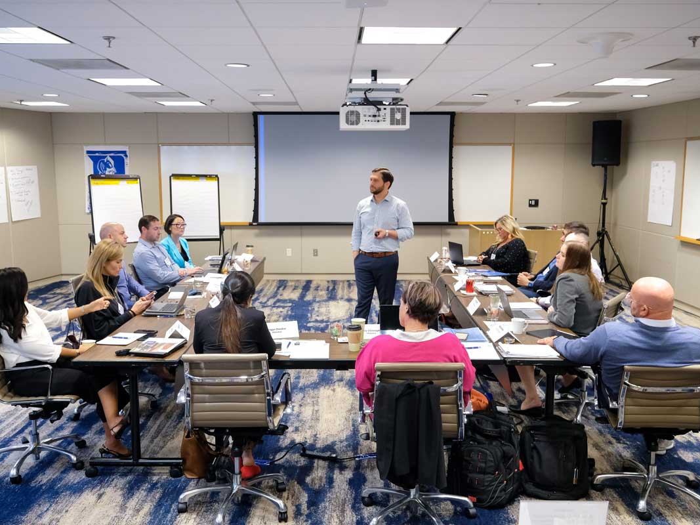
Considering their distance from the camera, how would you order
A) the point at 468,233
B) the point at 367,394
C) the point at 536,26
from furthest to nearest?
the point at 468,233 → the point at 536,26 → the point at 367,394

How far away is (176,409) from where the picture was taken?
4.56 m

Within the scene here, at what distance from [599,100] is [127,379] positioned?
6.54m

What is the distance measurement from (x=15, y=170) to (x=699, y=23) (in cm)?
873

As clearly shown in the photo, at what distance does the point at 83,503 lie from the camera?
329cm

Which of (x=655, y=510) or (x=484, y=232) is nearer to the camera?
(x=655, y=510)

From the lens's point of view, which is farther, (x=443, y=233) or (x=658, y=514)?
(x=443, y=233)

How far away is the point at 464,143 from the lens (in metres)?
9.75

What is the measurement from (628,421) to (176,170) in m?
8.24

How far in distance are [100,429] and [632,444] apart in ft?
11.7

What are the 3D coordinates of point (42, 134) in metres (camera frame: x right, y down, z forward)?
(-4.81, -2.01, 9.51)

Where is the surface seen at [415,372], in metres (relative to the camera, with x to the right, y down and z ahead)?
(0.30, 0.51, 2.84)

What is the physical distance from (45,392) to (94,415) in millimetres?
1066

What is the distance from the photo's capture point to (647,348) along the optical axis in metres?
3.09

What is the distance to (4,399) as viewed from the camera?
342cm

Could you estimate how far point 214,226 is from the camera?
9.50m

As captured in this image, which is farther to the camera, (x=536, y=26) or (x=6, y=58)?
(x=6, y=58)

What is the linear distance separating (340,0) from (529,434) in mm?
2532

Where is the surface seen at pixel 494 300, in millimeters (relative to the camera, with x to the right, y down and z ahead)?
(1043, 271, 4422)

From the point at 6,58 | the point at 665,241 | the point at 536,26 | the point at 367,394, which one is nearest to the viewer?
the point at 367,394

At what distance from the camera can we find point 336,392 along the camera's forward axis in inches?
195

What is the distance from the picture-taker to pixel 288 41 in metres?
4.12

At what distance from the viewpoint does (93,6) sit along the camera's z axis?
317cm
